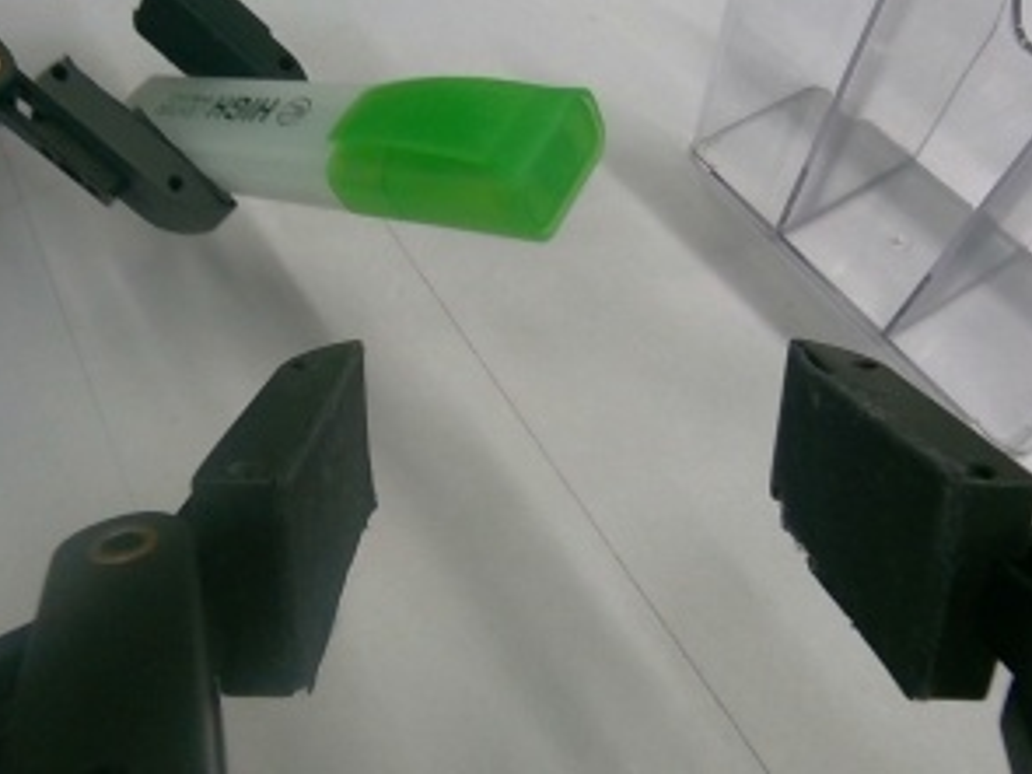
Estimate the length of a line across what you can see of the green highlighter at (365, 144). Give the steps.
Actual size ≈ 2.1 cm
Opposite edges: (358, 213), (373, 84)
Size in pixels = √((373 - 358)² + (213 - 84)²) = 130 px
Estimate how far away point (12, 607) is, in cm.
17.2
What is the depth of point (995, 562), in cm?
7.0
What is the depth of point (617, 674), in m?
0.162
